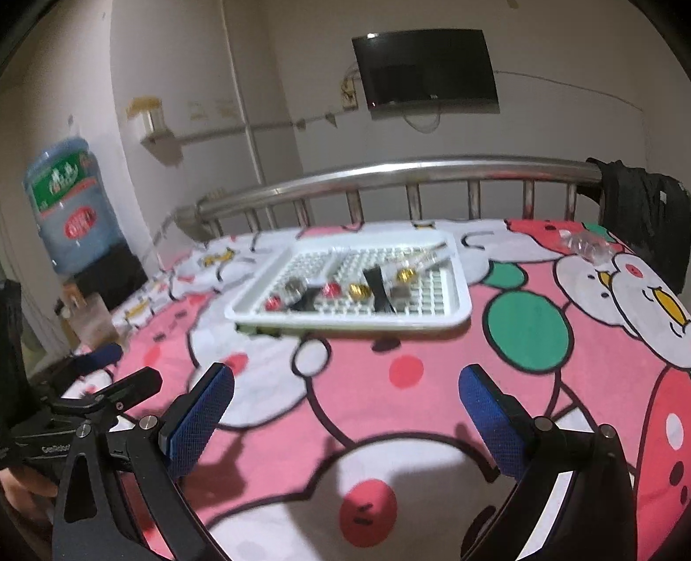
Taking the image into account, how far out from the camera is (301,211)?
645 mm

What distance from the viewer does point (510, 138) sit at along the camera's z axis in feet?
3.935

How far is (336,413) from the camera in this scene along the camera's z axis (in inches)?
8.89

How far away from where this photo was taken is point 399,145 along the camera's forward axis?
141.8cm

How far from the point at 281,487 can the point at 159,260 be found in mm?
727

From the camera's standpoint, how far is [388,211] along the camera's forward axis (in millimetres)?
1628

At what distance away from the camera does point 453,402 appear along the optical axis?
21.0 centimetres

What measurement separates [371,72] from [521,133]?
0.923 metres

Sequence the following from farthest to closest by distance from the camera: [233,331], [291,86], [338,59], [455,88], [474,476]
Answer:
[291,86]
[338,59]
[455,88]
[233,331]
[474,476]

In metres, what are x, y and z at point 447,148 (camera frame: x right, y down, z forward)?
(0.591, -0.769, 1.352)

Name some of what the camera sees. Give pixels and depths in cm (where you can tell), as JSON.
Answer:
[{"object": "white perforated tray", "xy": [460, 297], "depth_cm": 28.0}, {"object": "steel rail", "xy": [399, 174], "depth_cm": 54.6}, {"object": "black bag", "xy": [645, 205]}, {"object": "clear wrapper", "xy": [587, 247]}, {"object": "water bottle", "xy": [71, 210]}]

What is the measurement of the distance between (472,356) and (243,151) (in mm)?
1159

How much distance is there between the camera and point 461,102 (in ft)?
3.813

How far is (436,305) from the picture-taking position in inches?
12.45

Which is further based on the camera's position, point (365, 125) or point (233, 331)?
point (365, 125)

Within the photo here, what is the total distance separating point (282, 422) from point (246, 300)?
20.8 centimetres

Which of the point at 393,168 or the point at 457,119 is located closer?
the point at 393,168

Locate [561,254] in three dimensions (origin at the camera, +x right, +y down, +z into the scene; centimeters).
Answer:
(38.2, -4.9, 36.5)
